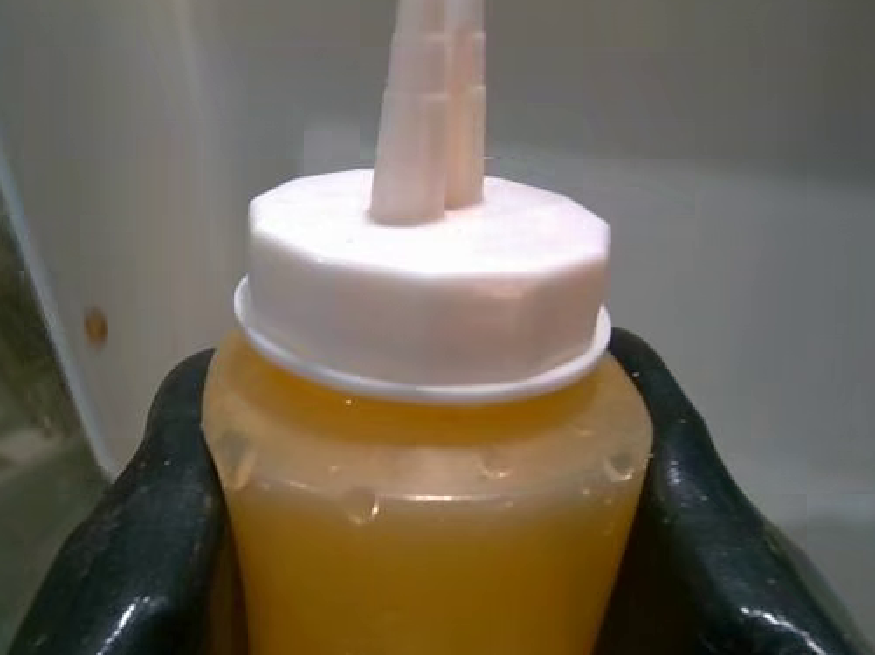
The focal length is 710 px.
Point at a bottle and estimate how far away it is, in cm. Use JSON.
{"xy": [427, 434], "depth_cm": 5.8}
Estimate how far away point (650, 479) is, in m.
0.064
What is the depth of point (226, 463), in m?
0.063
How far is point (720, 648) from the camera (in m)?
0.056
